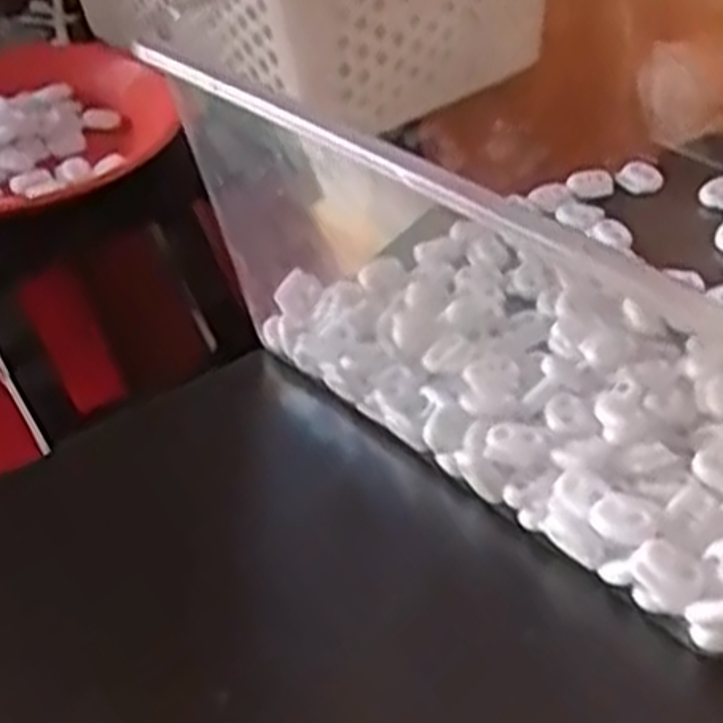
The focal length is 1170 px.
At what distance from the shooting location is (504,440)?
1.388ft

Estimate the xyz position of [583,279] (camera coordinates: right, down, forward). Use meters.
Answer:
(0.099, -0.036, 0.525)

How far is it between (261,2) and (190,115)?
0.589 feet

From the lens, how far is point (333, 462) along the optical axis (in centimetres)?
47.0

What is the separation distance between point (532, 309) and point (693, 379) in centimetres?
8.5

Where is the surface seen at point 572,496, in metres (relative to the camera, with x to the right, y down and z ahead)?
(0.071, 0.046, 0.397)

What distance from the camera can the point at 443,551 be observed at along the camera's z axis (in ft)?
1.39

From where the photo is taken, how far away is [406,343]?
1.583ft

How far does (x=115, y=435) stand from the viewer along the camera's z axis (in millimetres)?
478

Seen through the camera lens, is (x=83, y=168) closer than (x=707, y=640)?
No

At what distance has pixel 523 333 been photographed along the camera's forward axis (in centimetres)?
49.2

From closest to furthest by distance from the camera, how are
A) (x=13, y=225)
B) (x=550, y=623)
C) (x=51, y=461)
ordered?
(x=550, y=623) → (x=51, y=461) → (x=13, y=225)

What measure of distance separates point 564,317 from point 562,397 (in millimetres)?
49

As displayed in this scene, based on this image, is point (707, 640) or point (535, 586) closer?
point (707, 640)

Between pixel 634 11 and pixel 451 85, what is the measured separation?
0.12 metres

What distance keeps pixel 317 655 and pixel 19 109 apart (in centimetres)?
41.2

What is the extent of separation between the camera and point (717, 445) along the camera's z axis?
0.42 metres

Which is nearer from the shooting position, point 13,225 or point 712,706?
point 712,706

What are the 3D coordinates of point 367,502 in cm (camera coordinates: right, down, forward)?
(0.2, 5.4, 44.8)

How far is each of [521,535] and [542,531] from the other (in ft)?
0.06

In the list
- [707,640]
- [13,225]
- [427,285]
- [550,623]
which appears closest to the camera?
[707,640]

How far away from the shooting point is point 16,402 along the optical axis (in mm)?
782

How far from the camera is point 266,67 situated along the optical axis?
0.64 metres
